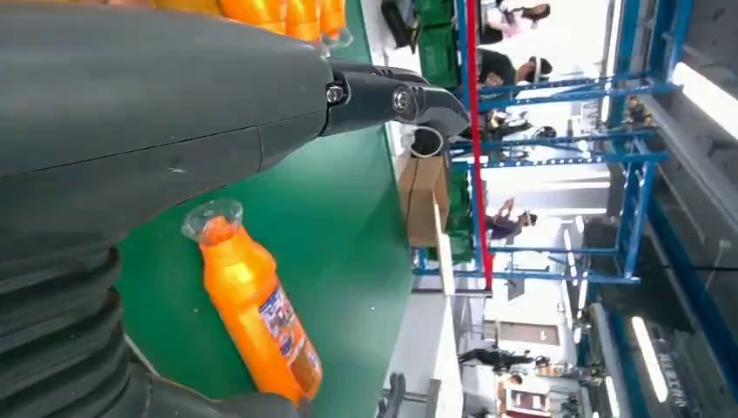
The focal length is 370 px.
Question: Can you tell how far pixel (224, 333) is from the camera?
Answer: 18.3 in

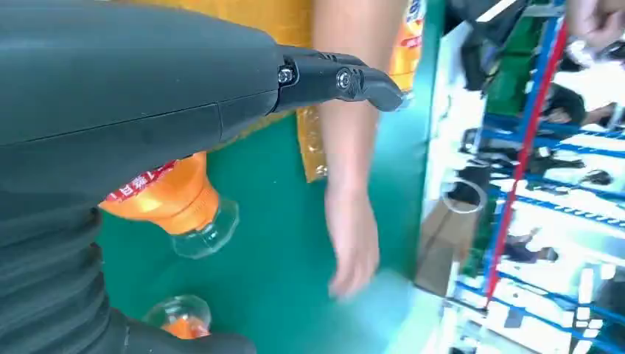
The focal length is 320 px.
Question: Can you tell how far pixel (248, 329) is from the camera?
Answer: 16.9 in

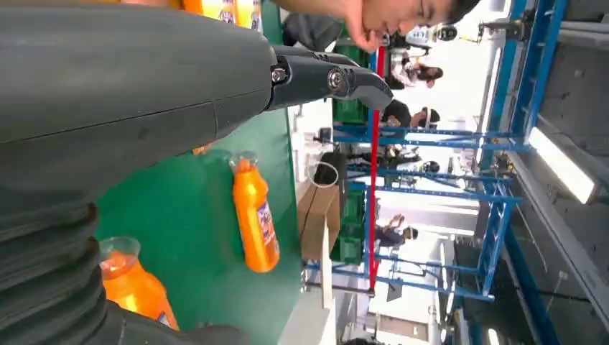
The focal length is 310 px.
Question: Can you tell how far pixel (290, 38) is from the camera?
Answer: 34.5 in

